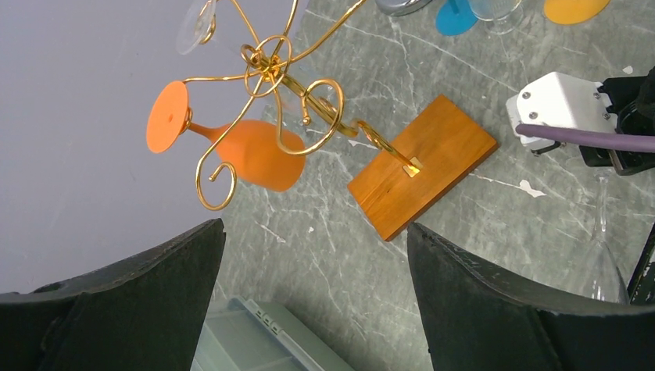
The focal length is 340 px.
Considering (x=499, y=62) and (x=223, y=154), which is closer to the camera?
(x=223, y=154)

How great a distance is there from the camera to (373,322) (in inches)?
20.19

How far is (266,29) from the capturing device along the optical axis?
2.466 ft

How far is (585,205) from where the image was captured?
39.4 centimetres

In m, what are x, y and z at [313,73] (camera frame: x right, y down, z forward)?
(-0.031, -0.240, 0.727)

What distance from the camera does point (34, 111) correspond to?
51.5cm

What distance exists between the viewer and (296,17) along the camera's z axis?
795mm

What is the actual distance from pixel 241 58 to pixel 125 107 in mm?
255

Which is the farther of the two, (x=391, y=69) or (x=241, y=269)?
(x=241, y=269)

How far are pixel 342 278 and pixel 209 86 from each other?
1.544ft

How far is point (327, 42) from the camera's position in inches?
28.53

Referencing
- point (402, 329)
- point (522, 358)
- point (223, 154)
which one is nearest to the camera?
point (522, 358)

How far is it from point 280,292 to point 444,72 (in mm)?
485

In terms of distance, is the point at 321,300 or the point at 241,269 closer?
the point at 321,300

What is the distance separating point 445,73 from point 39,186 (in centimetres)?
68.6

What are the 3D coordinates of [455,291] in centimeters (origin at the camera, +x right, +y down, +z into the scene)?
(3.5, 2.9, 9.2)

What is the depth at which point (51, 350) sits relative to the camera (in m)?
0.06

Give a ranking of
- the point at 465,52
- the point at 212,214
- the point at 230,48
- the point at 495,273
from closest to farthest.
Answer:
the point at 495,273
the point at 465,52
the point at 230,48
the point at 212,214

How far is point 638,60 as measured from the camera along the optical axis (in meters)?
0.40

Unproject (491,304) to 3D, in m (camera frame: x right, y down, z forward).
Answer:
(0.035, 0.026, 0.072)

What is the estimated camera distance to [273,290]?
2.123 feet

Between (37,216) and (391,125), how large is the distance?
0.61 meters

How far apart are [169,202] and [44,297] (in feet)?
2.32
